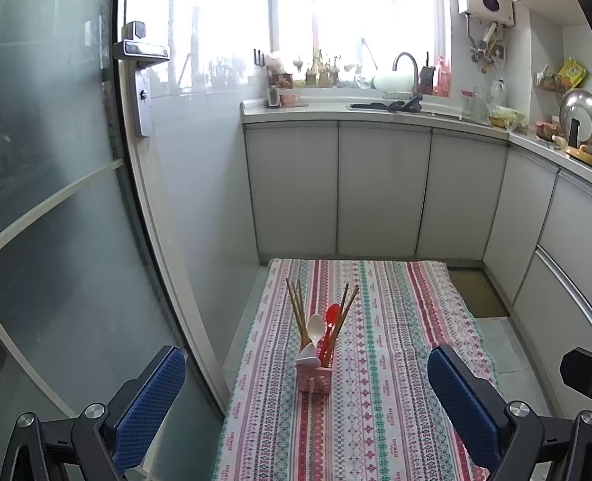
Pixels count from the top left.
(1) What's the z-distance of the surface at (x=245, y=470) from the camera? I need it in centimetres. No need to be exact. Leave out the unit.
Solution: 40
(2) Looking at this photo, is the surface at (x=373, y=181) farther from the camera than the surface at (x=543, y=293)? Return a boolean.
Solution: true
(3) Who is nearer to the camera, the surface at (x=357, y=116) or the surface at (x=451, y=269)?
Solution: surface at (x=357, y=116)
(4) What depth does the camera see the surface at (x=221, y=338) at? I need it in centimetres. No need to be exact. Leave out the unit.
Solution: 101
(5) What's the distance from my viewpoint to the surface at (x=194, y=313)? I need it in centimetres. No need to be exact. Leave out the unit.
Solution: 54
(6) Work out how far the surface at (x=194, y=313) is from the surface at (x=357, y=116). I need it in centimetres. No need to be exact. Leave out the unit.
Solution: 98
